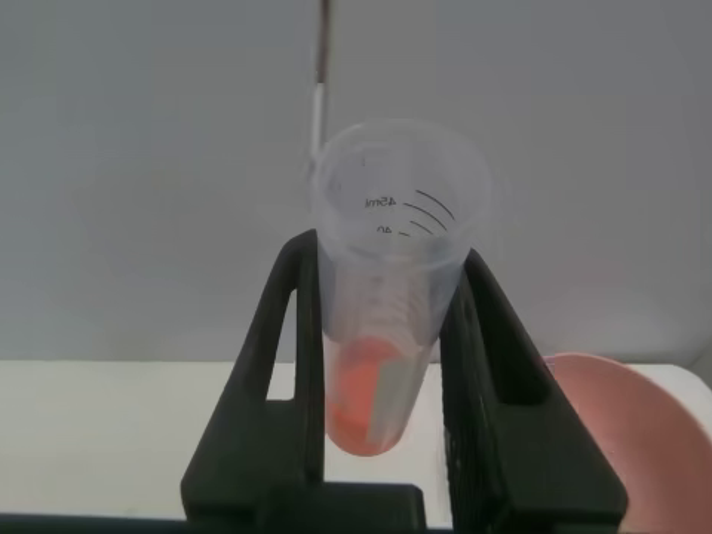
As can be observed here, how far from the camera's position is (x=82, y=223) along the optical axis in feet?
1.04

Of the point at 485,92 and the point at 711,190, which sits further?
the point at 711,190

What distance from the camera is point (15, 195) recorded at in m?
0.30

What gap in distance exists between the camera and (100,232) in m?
0.32

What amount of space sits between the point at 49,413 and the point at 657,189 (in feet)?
1.61

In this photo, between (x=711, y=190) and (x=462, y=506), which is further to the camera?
(x=711, y=190)

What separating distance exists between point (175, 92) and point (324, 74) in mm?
84

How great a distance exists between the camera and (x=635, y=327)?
0.46 meters

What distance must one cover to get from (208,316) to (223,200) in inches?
4.45

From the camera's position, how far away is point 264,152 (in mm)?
299

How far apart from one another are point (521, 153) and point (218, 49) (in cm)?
19.5

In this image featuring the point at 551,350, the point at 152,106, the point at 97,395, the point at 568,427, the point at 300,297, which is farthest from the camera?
the point at 551,350

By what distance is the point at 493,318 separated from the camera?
9.7cm

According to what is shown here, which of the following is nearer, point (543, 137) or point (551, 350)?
point (543, 137)

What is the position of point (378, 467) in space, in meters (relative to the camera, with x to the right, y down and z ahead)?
(0.018, 0.158, 0.376)

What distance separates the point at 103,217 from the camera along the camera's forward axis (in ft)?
1.04

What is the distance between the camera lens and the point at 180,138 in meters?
0.29

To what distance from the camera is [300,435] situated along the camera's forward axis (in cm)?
7.5

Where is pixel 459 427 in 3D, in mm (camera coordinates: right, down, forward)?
(19, 30, 90)

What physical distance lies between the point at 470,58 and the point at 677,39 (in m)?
0.11

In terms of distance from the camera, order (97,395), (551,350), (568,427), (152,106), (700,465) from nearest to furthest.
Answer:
(568,427) → (152,106) → (700,465) → (97,395) → (551,350)

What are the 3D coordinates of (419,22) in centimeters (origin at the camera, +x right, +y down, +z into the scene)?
(3.3, -12.9, 25.6)

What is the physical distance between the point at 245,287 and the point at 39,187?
5.99 inches
